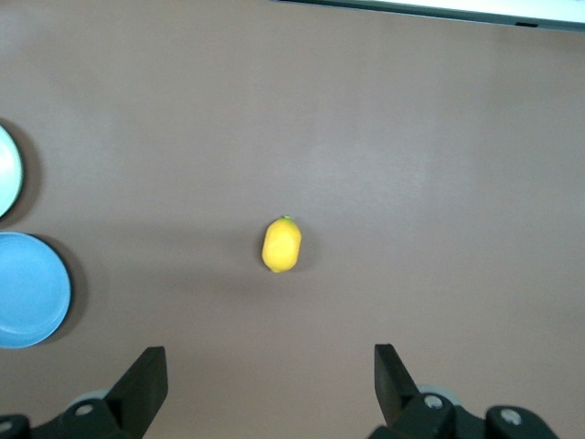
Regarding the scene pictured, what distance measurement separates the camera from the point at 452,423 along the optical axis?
9.6cm

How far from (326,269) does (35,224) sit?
51.0 cm

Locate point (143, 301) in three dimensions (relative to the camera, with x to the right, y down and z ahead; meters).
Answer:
(-0.262, 0.140, 0.612)

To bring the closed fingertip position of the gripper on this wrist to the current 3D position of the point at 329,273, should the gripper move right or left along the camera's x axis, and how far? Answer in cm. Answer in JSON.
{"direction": "right", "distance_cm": 7.0}

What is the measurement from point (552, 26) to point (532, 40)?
0.121 ft

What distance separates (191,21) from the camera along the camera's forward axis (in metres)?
0.588

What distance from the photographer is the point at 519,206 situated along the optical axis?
0.597 metres

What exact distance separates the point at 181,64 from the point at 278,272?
387mm

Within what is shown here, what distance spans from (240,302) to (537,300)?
51.3cm

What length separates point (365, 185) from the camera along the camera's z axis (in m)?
0.599

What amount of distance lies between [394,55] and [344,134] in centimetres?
15.6

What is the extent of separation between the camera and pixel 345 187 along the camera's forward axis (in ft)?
1.967

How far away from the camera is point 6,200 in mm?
588

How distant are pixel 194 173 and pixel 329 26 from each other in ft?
1.098

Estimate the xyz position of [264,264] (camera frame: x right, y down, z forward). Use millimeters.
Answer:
(-52, 75, 608)

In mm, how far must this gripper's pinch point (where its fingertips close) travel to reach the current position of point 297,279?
447

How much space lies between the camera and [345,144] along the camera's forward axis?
1.954 feet

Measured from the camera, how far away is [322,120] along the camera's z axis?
59.4 centimetres

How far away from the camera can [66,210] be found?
1.984 ft

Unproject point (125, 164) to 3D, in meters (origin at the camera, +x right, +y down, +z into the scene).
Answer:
(-0.288, -0.097, 0.601)

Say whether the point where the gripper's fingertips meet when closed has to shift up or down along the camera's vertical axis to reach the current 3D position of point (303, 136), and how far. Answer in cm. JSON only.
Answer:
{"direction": "up", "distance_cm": 20.1}

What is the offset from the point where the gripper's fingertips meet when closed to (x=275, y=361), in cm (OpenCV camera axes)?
(-2.3, 18.6, 45.2)
